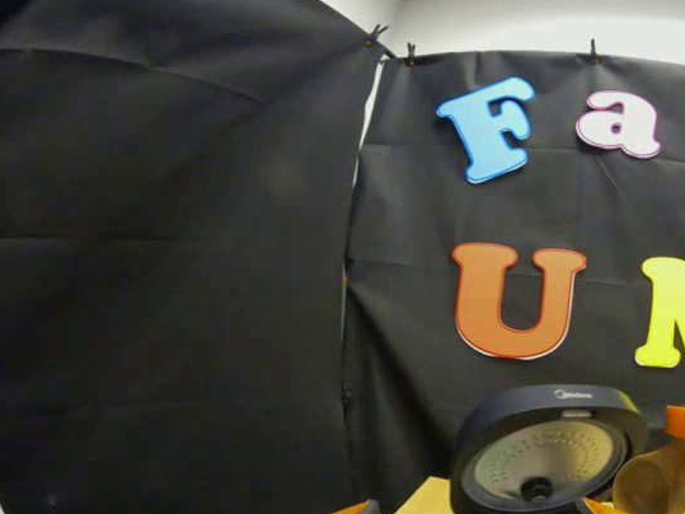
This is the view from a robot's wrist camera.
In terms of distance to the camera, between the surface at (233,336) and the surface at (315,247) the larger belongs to the surface at (315,247).
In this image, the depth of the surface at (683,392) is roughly 61.0 centimeters.
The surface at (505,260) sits 89.6 centimeters from the camera.
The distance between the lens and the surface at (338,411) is 97.5 centimeters.
